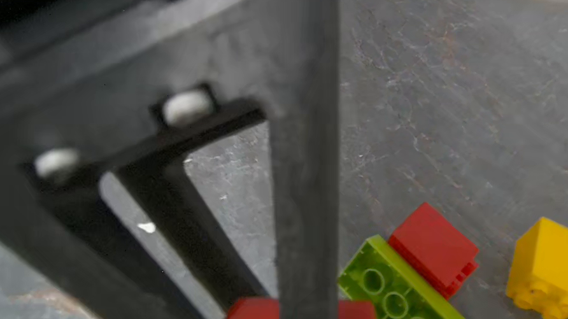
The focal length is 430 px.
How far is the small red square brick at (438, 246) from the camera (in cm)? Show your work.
Actual span ≈ 3.4 cm
Edge pixels: (416, 270), (456, 228)
Span in pixels = sqrt((456 - 416)^2 + (270 - 228)^2) = 58 px
Depth = focal length * actual span / span in pixels = 430 * 3.4 / 58 = 25.2 cm
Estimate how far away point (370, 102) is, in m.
0.340
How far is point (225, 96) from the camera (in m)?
0.055
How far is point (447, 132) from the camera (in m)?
0.328
